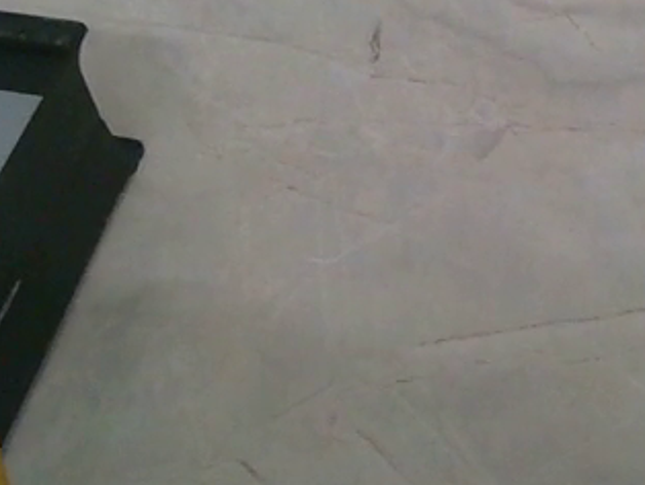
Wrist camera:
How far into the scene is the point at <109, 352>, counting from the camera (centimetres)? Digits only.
17.1
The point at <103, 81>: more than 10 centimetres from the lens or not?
yes
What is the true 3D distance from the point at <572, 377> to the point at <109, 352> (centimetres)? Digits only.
9.3
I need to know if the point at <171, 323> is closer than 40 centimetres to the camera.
yes
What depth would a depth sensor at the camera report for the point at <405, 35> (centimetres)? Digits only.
20.5
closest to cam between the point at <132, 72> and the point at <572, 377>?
point at <572, 377>
